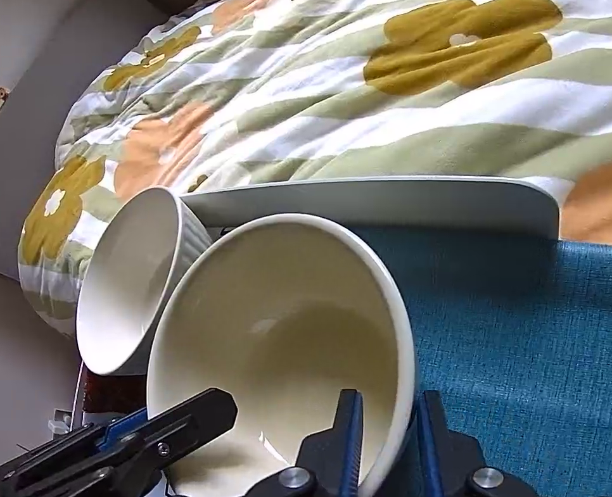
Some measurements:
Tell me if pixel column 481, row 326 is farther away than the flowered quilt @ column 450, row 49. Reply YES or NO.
NO.
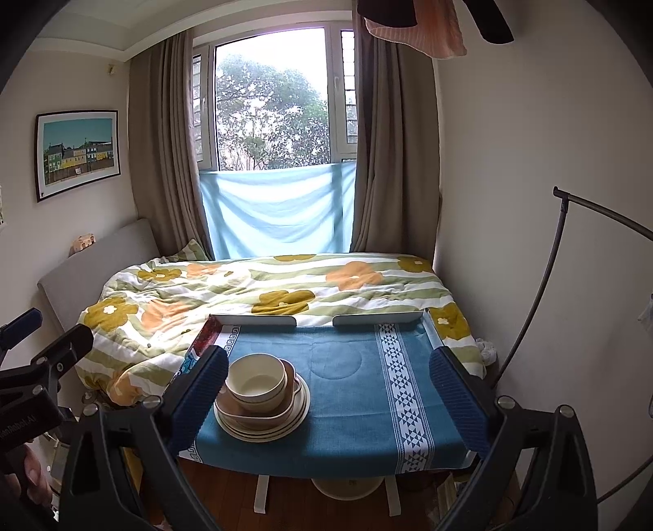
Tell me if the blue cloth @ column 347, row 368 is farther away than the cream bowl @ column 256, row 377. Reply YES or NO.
YES.
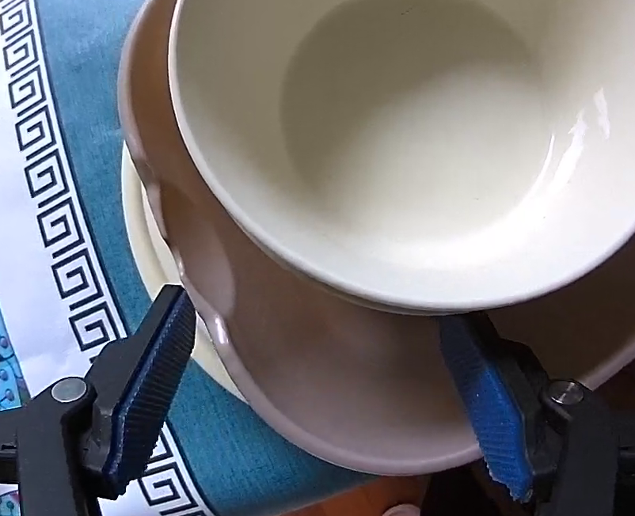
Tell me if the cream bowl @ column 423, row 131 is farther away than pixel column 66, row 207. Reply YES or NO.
NO.
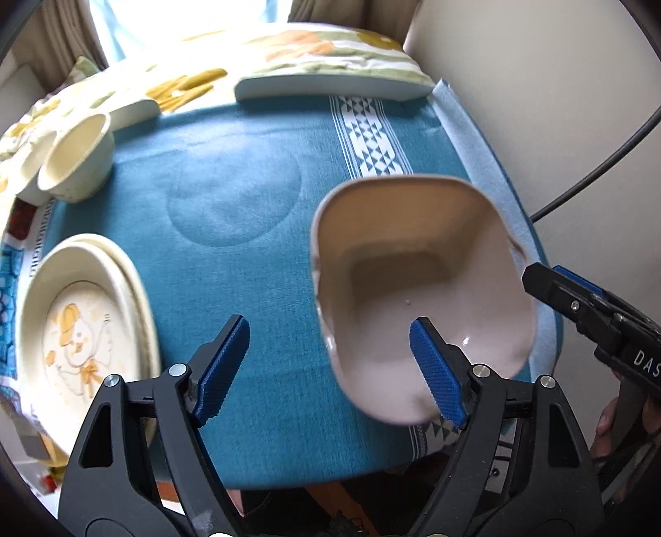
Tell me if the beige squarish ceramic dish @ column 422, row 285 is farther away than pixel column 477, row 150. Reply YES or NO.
NO.
